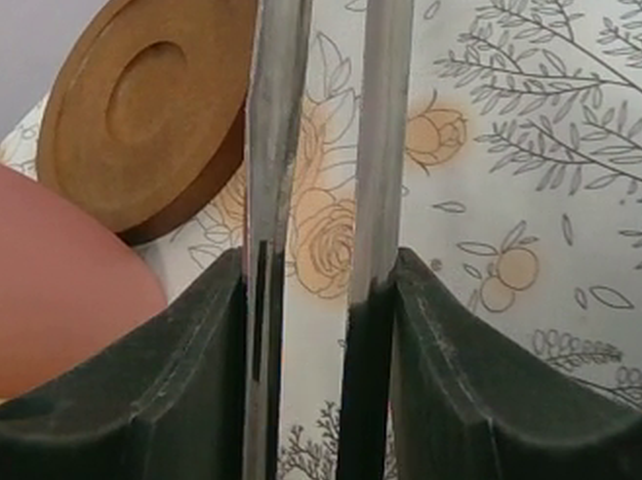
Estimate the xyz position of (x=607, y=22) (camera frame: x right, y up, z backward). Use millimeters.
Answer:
(69, 52, -180)

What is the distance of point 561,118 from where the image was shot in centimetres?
18.0

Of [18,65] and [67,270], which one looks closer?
[67,270]

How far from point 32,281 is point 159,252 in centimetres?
6.2

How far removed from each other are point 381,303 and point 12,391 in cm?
10.5

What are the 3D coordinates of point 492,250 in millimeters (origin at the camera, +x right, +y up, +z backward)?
(40, -2, -180)

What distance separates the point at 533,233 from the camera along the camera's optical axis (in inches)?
6.90

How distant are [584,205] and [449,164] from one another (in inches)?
1.46

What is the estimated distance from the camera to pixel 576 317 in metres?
0.164

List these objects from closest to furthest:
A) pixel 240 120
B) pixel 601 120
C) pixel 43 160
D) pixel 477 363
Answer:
pixel 477 363
pixel 601 120
pixel 240 120
pixel 43 160

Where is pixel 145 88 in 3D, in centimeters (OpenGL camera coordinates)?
(-6.3, 5.4, -27.1)

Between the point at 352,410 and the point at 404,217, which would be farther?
the point at 404,217

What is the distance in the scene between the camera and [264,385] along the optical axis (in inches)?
5.13

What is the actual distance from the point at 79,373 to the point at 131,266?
0.467ft

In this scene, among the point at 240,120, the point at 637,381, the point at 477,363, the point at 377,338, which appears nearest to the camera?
the point at 477,363

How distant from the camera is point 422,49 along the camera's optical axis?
21.0 cm

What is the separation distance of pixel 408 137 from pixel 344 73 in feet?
0.115

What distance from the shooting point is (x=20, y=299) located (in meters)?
0.185

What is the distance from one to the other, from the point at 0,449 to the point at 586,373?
0.451ft

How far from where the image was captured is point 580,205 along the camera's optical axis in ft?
0.560

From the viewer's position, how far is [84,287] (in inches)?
8.06

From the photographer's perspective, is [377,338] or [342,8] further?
[342,8]

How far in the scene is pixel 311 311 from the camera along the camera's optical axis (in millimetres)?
205
